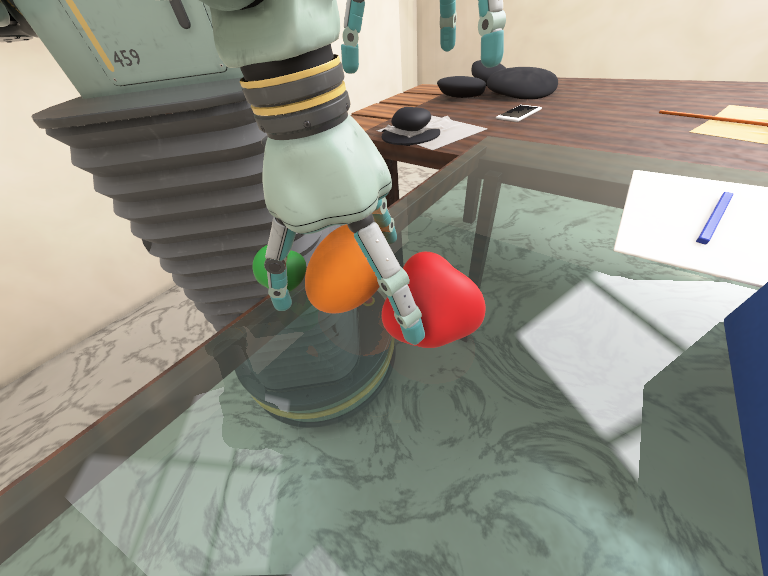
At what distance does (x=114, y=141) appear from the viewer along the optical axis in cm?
35.1

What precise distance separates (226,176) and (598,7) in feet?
9.305

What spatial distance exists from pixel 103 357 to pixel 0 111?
975mm

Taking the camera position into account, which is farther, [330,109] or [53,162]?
[53,162]

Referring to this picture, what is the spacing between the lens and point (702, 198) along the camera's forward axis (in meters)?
0.422

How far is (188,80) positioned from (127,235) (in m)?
1.344

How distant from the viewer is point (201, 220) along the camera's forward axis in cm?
43.6

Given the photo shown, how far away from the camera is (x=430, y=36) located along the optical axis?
8.607ft

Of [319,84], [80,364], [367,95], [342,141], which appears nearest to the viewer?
[319,84]

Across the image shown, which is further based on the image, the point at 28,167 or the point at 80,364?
the point at 80,364

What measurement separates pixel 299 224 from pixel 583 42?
2942mm

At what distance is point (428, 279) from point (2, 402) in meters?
1.933

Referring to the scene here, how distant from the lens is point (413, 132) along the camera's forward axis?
0.839 meters

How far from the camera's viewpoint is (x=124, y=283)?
1.422m

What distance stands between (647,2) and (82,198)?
3288 millimetres

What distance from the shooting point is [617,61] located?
1995 mm

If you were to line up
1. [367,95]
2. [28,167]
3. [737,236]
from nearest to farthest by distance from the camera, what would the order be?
[737,236] → [28,167] → [367,95]

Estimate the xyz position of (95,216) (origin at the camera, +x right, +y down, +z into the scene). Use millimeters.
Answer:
(-1268, -314, 1246)

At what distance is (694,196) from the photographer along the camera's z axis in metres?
0.427

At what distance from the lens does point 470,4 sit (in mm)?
2309

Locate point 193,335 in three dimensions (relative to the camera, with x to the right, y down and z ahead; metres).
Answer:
(-0.897, 0.224, 1.335)

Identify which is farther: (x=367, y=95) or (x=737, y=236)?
(x=367, y=95)

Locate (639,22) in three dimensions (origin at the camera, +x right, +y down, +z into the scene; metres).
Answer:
(1.654, -1.719, 1.836)
